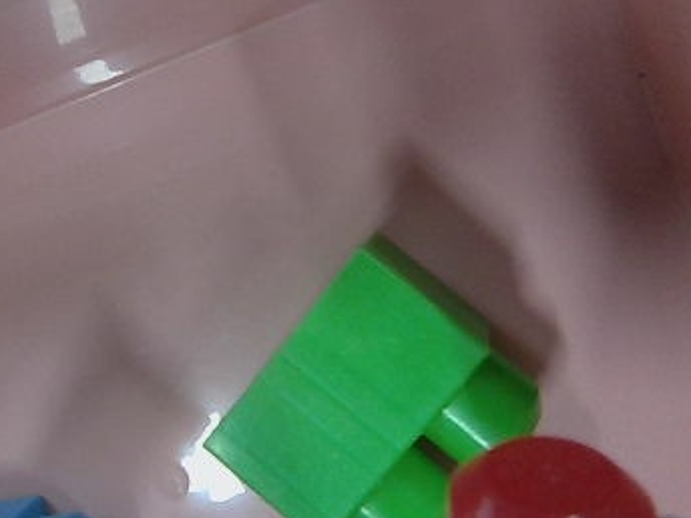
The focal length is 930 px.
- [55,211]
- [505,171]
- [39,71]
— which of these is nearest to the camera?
[39,71]

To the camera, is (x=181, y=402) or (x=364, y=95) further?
(x=181, y=402)

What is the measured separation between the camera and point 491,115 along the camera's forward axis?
0.776ft

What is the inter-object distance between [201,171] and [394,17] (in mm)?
66

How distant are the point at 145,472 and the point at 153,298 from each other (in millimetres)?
51

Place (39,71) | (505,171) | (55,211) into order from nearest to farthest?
1. (39,71)
2. (505,171)
3. (55,211)

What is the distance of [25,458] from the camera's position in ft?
0.894

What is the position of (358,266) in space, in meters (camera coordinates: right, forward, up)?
(0.003, 0.215, -0.002)

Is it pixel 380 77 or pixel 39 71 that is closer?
pixel 39 71

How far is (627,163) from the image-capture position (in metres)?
0.233

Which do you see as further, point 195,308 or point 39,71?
point 195,308

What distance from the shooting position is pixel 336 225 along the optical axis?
0.247m

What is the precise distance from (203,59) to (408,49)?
0.180 ft

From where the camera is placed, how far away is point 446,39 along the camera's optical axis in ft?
0.772

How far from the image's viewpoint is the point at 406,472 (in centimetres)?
22.2

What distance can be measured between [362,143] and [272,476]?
3.41 inches

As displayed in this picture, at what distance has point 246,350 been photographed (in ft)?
0.841

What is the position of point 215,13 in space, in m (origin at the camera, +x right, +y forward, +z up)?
(-0.031, 0.219, 0.059)

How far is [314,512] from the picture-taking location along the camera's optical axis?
221 mm

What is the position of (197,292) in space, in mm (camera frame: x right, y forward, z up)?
(-41, 256, -9)

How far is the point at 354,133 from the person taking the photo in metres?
0.243

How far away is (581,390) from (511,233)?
0.141 ft

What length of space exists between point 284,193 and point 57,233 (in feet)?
0.222
